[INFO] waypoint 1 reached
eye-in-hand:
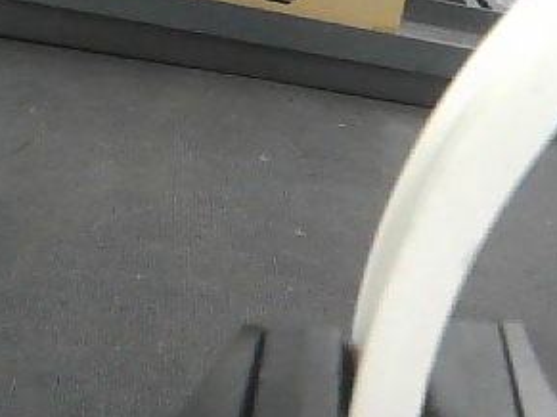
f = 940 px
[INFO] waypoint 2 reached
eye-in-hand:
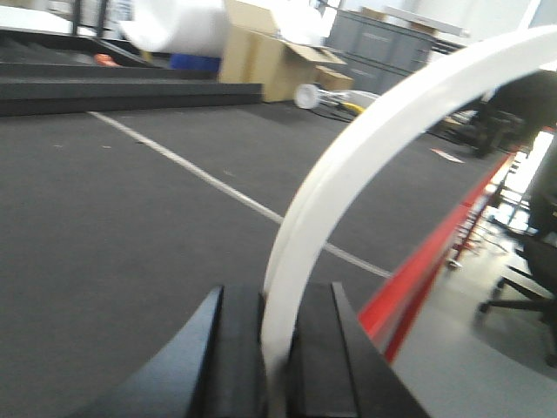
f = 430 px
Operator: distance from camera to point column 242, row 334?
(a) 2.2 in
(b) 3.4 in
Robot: (b) 3.4 in
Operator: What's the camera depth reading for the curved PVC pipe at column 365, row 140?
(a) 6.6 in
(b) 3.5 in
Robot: (b) 3.5 in
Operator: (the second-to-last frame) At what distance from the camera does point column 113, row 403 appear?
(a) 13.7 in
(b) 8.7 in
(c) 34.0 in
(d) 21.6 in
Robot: (d) 21.6 in
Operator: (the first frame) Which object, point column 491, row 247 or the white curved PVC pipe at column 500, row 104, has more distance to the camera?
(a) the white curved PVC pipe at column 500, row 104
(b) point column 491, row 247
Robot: (b) point column 491, row 247
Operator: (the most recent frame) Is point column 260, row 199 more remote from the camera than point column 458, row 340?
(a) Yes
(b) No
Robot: (b) No
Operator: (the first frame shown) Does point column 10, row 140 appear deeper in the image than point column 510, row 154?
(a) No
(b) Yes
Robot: (b) Yes
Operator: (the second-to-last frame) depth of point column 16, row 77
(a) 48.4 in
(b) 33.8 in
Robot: (b) 33.8 in
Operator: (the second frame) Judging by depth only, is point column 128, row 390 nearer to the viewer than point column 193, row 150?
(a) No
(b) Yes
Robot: (b) Yes
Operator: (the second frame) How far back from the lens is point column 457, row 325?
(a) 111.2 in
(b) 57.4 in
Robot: (a) 111.2 in
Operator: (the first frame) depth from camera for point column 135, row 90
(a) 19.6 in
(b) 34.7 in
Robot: (b) 34.7 in
